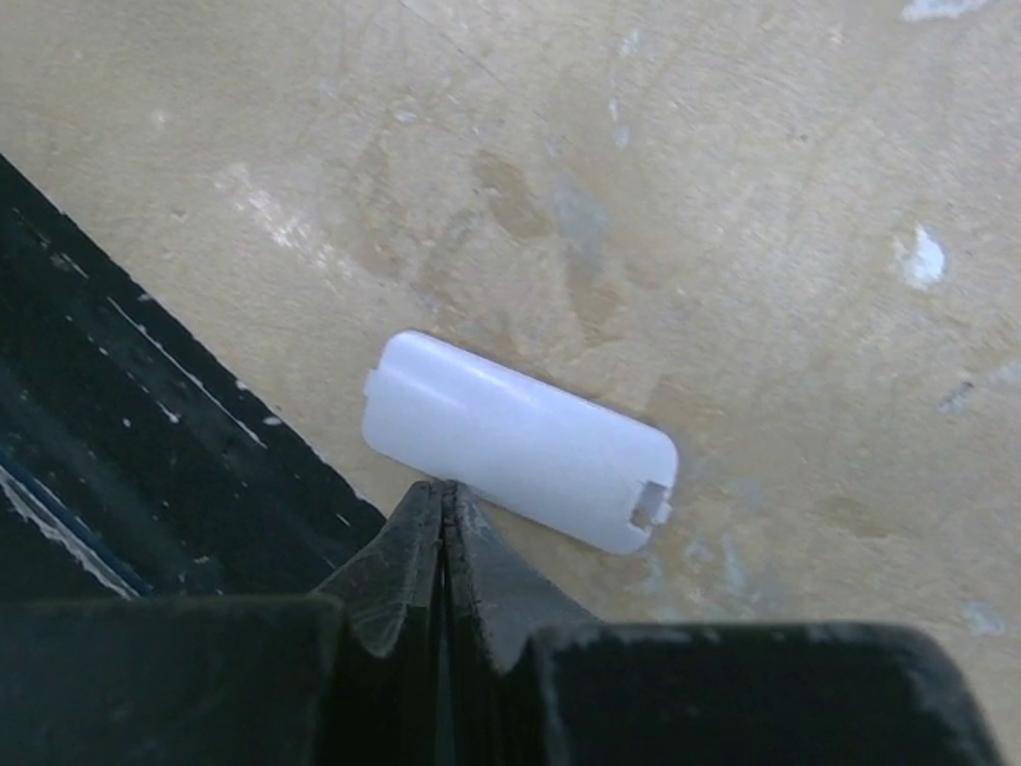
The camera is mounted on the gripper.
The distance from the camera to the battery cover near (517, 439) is 14.3 cm.
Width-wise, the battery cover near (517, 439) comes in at 2.7 cm.
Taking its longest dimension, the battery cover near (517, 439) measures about 6.5 cm.
